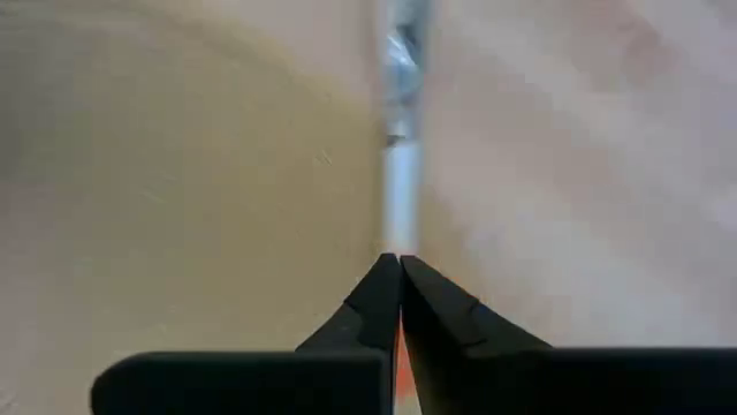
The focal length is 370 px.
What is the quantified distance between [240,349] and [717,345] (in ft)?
0.660

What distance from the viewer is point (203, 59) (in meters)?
0.140

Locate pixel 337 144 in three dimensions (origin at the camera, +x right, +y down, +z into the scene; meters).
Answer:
(-0.011, -0.025, 0.144)

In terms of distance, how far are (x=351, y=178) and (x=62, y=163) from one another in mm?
111

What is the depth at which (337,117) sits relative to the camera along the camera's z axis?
14.3cm

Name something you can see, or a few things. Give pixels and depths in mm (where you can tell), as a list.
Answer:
- orange handle [402, 364]
- silver blade [401, 197]: 146 mm

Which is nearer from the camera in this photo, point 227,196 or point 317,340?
point 317,340

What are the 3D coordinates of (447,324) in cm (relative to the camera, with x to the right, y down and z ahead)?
(1.4, 2.0, 6.7)

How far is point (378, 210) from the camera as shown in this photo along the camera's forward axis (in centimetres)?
14.7

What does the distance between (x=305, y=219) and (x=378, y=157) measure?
0.121 feet

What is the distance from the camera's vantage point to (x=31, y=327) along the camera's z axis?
149 millimetres

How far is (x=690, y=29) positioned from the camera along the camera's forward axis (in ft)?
0.465

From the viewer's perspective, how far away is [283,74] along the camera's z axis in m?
0.141

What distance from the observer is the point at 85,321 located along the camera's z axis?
14.9 cm

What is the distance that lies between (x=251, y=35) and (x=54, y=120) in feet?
0.267

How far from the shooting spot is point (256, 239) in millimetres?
147

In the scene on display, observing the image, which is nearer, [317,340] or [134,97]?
[317,340]
